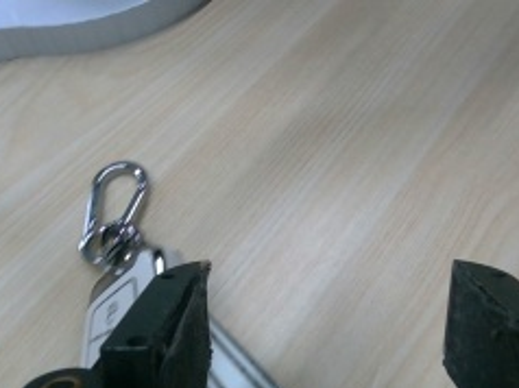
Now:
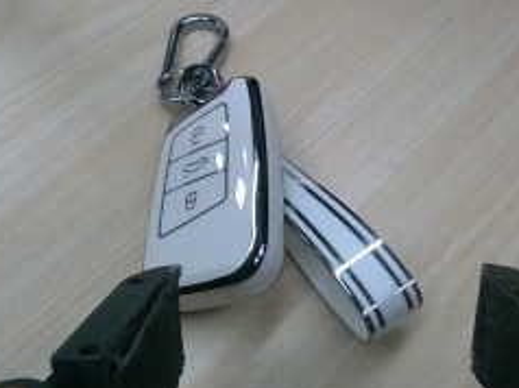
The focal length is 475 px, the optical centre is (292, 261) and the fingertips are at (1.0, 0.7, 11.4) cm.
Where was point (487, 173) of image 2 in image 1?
[409, 289]
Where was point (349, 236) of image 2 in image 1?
out of view
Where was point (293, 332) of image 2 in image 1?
out of view
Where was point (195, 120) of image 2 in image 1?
[111, 295]
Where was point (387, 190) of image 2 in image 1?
[310, 325]
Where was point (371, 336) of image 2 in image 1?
out of view
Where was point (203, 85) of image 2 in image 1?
[123, 244]
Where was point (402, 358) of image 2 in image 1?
out of view
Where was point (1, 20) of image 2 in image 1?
out of view
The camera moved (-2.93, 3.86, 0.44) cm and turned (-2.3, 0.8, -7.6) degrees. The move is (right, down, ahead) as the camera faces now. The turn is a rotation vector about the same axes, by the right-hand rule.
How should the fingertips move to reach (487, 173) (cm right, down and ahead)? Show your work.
In image 1: (409, 289)
Lens distortion: small
With the camera's turn undone = (409, 289) rotated by (2.3, -0.8, 7.6) degrees = (398, 285)
Parallax in y = 285 - 173 = 112 px
Pixels from centre = 285 - 261 = 24 px
Depth = (focal length * move down - pixels from centre * move ahead) / parallax = (475 * 3.86 - 24 * 0.44) / 112 = (1833.5 - 10.56) / 112 = 1822.94 / 112 = 16.3 cm
Right of the camera = (x - centre x) * depth / focal length = (487 - 292) * 16.3 / 475 = 6.7 cm
Down from the camera = (y - centre y) * depth / focal length = (173 - 261) * 16.3 / 475 = -3.0 cm
From the fingertips = (right, down, depth) - fingertips = (6.7, -3.0, 16.3) - (1.0, 0.7, 11.4) = (5.7, -3.7, 4.9) cm
Between the fingers? no
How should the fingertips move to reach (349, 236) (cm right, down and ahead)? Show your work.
In image 1: out of view, so can't triangulate
Depth by eye: about 12.5 cm
Right of the camera = (x - centre x) * depth / focal length = (349 - 292) * 12.5 / 475 = 1.5 cm
Down from the camera = (y - centre y) * depth / focal length = (236 - 261) * 12.5 / 475 = -0.7 cm
From the fingertips = (right, down, depth) - fingertips = (1.5, -0.7, 12.5) - (1.0, 0.7, 11.4) = (0.5, -1.4, 1.1) cm
Between the fingers? no
